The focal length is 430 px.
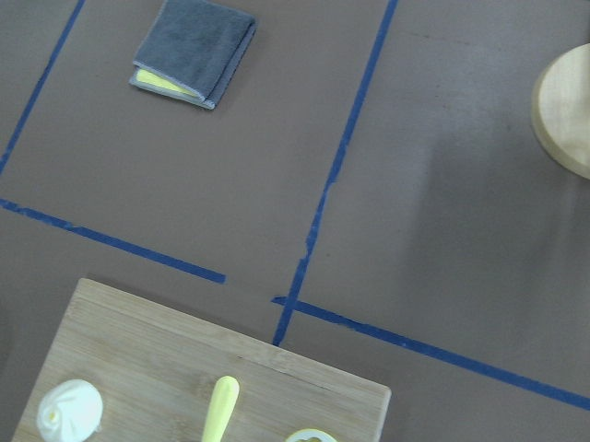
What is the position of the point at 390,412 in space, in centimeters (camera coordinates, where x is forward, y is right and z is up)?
(37.8, 8.4, -17.1)

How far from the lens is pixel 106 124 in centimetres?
50.8

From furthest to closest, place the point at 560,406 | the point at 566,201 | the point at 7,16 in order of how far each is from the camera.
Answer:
the point at 7,16 → the point at 566,201 → the point at 560,406

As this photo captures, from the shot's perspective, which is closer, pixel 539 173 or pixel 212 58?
pixel 539 173

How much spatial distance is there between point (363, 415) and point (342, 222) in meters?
0.178

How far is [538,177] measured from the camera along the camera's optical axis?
41.1 centimetres

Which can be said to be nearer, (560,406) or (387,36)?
(560,406)

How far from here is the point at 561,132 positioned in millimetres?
407

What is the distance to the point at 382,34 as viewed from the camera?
480mm

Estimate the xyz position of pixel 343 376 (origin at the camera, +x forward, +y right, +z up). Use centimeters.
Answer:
(37.9, 4.2, -13.9)

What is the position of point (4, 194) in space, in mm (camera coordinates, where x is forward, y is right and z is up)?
(506, -348, 30)

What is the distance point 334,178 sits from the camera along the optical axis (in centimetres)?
44.4

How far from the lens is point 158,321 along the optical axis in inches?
16.53

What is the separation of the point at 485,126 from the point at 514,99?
1.66 inches

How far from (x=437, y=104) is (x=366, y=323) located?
0.238m

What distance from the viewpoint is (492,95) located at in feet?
1.442

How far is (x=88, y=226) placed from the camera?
47.6 centimetres

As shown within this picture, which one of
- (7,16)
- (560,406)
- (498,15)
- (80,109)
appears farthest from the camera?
(7,16)

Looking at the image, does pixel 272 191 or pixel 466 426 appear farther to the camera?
pixel 272 191

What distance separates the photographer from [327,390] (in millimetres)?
377

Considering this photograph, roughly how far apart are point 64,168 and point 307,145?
11.35 inches

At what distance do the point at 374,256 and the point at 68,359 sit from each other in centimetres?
32.2

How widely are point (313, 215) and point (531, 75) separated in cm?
26.7
